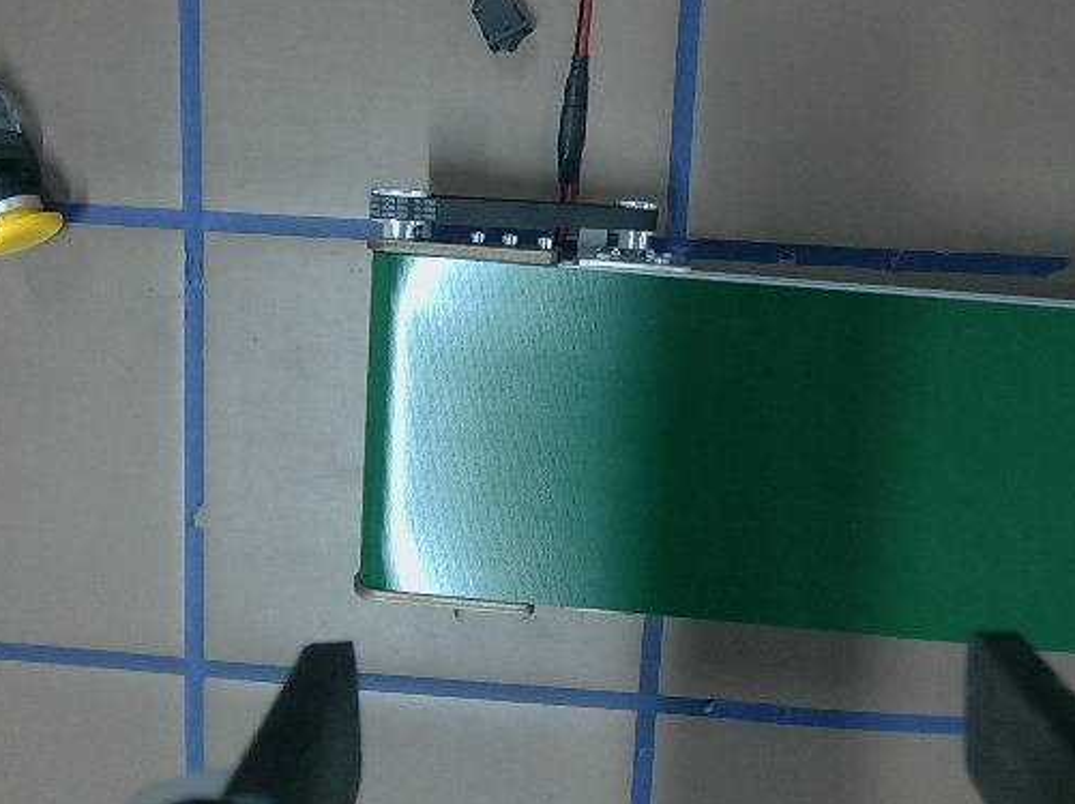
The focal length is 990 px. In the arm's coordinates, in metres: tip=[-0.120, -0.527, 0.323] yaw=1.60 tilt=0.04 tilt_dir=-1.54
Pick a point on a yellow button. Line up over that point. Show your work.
Yellow button: pixel (16, 232)
Where the gripper would land: (638, 368)
Gap right in the image ~ -0.286 m
Gap up in the image ~ 0.061 m
Image right, in the arm's axes = (cos(yaw), sin(yaw)) = (cos(1.60), sin(1.60)) = (-0.029, 1.000)
Image up, in the arm's axes = (-sin(yaw), cos(yaw)) = (-1.000, -0.029)
Move = gap right * image right + gap up * image up = -0.286 * (-0.029, 1.000) + 0.061 * (-1.000, -0.029) = (-0.053, -0.288) m
New position = tip + move = (-0.120, -0.527) + (-0.053, -0.288) = (-0.173, -0.815) m
Distance to move = sqrt((-0.053)**2 + (-0.288)**2) = 0.293 m
Lined up before moving (within 0.02 m)? 0.293 >= 0.02, so no
